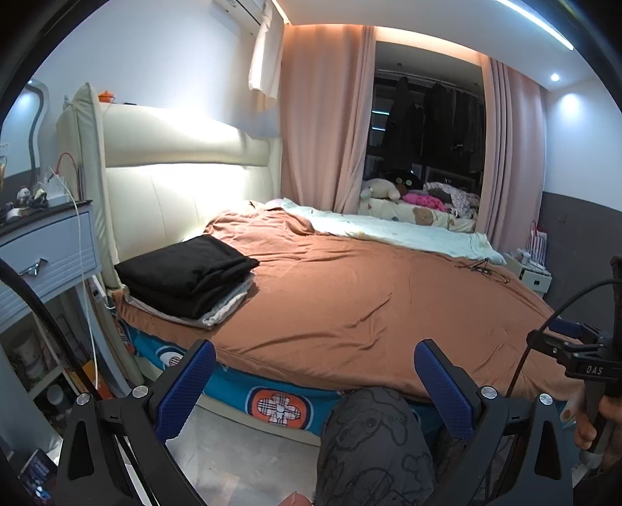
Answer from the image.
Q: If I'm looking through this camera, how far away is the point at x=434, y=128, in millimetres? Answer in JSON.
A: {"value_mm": 1901}
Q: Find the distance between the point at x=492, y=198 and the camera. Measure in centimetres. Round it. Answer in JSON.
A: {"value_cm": 158}
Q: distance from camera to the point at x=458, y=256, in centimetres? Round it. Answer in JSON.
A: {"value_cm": 124}
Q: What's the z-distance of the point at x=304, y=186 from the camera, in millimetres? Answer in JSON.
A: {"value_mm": 1901}
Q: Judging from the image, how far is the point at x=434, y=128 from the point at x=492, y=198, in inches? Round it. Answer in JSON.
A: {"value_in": 37}
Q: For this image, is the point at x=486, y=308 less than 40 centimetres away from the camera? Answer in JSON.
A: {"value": false}
